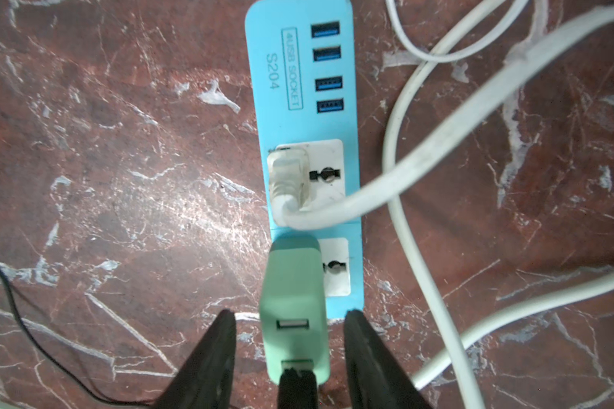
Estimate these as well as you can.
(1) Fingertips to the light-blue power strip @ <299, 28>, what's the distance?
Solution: 4.5 in
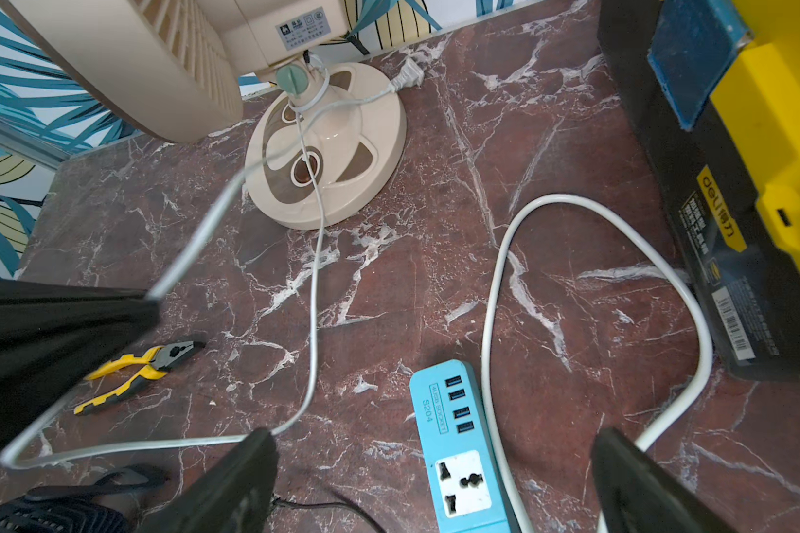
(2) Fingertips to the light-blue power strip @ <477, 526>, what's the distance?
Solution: 7.1 in
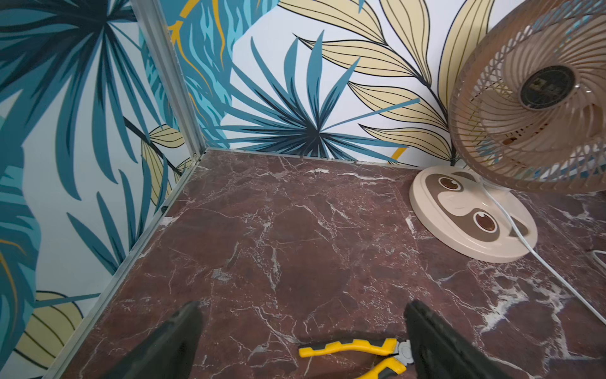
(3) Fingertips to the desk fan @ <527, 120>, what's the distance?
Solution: 14.1 in
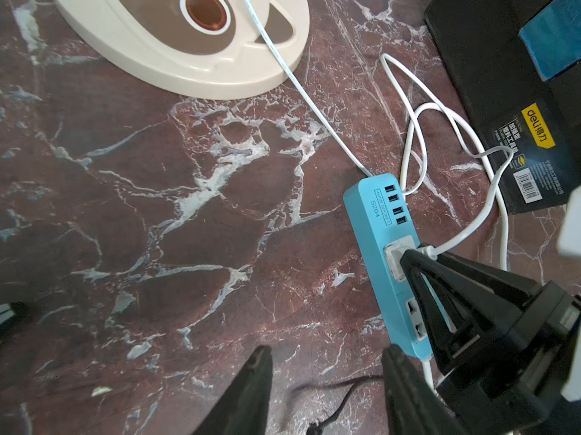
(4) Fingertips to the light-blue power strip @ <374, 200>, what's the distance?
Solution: 6.1 in
